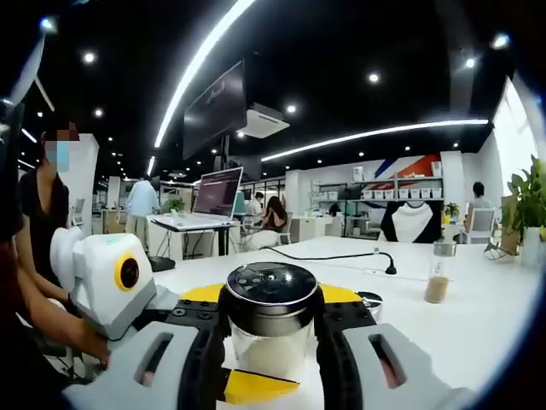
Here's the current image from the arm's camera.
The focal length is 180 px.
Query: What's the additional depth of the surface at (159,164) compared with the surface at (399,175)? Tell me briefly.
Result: Just about 108 centimetres.
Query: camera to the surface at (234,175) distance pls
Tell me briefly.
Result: 79 centimetres from the camera.
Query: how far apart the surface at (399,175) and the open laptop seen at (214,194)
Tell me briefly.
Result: Around 521 centimetres.
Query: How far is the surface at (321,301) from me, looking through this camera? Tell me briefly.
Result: About 9 centimetres.
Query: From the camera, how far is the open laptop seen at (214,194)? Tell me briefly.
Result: Approximately 84 centimetres.
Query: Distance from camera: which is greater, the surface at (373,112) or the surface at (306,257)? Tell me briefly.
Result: It's the surface at (373,112).
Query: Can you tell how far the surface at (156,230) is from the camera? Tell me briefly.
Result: I'd estimate 170 centimetres.
